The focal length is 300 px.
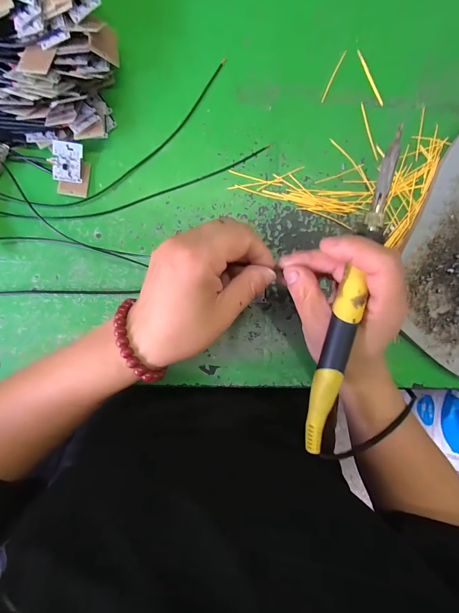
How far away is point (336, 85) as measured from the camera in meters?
0.292

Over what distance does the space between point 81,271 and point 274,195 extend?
0.196 metres

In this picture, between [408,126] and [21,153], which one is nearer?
[21,153]

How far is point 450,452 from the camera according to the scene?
74.7 cm

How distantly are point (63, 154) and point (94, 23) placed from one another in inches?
3.96

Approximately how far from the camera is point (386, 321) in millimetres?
193

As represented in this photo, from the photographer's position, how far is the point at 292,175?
0.963ft

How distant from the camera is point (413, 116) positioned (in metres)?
0.301

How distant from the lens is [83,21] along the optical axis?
9.14 inches

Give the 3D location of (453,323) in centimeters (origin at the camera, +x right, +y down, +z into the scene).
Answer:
(22.6, 1.7, 30.5)

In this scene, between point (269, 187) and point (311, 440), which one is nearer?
point (311, 440)

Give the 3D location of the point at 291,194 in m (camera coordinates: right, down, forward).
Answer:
(0.060, -0.109, 0.294)

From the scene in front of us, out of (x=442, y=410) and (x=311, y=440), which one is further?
(x=442, y=410)

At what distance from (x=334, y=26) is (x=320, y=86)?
56 millimetres

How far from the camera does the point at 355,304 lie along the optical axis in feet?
0.618

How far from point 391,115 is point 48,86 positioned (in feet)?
1.002

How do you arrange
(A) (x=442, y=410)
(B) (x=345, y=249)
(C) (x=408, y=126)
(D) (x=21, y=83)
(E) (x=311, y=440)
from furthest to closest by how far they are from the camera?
(A) (x=442, y=410) → (C) (x=408, y=126) → (D) (x=21, y=83) → (E) (x=311, y=440) → (B) (x=345, y=249)

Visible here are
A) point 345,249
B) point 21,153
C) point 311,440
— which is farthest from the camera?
point 21,153

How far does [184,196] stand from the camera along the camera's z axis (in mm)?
286

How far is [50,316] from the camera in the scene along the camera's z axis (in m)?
0.284

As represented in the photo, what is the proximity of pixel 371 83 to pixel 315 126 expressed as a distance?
70 mm

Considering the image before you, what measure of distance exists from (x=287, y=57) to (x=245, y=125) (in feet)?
0.248

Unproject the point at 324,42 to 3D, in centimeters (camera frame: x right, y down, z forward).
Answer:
(9.1, -25.2, 28.9)
